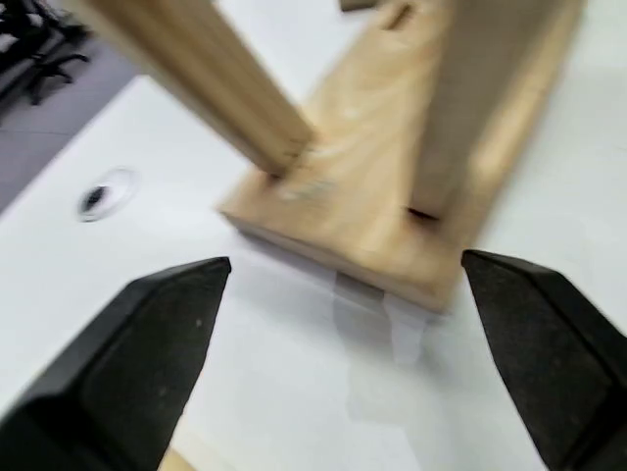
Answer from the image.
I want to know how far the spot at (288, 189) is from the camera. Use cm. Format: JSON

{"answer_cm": 18.3}

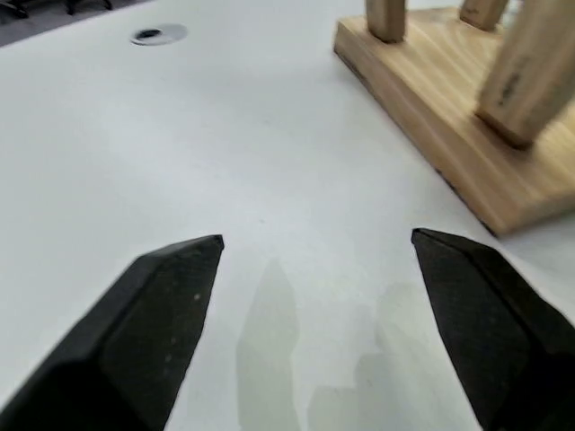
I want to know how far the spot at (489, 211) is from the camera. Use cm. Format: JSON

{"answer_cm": 14.9}

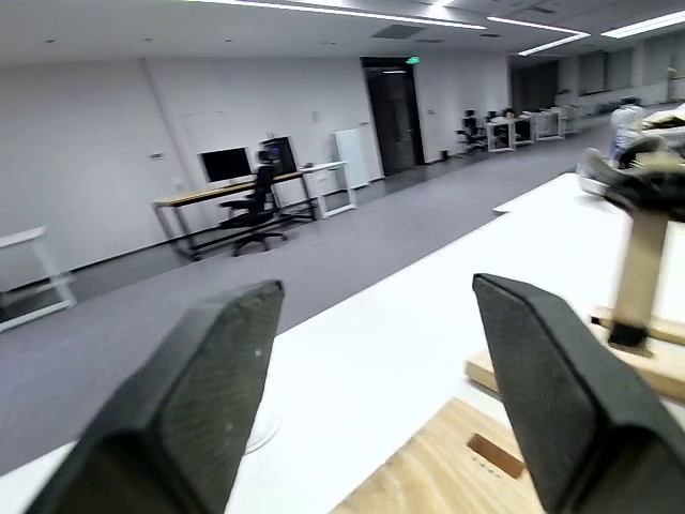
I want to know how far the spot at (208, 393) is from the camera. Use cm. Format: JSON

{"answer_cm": 6.2}

